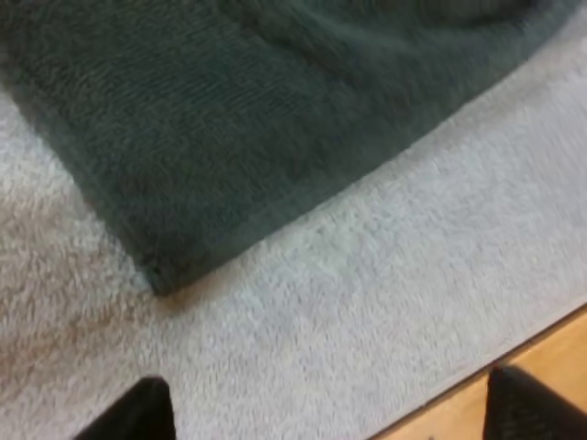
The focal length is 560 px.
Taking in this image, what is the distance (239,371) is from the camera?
22.9 centimetres

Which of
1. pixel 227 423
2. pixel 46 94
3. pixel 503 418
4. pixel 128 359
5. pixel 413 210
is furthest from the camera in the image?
pixel 413 210

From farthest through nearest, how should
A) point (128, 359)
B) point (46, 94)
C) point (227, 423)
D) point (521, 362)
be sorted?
1. point (521, 362)
2. point (227, 423)
3. point (128, 359)
4. point (46, 94)

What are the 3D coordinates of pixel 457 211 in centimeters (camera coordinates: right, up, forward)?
(7.2, 0.9, 26.7)

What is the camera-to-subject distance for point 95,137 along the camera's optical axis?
187 mm

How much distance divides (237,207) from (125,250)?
0.044m

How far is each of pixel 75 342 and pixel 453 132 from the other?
0.181 metres

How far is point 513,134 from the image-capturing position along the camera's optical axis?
0.274 meters

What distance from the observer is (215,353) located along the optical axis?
222 mm

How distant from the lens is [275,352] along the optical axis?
235 mm

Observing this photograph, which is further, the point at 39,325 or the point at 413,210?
the point at 413,210

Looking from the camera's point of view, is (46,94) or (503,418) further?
(46,94)

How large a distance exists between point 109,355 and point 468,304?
0.565ft

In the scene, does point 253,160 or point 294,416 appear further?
point 294,416

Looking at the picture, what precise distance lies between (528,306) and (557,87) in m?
0.115

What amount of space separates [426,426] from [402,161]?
133mm

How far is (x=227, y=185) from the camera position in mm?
211

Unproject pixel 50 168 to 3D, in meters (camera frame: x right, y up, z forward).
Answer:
(-0.083, 0.020, 0.183)

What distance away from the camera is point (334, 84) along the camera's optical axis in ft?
0.733

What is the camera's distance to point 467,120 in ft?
0.851

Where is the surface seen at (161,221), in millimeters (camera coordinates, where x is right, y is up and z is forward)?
(-52, 3, 202)

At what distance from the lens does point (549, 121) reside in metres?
0.284

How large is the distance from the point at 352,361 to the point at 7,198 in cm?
15.6
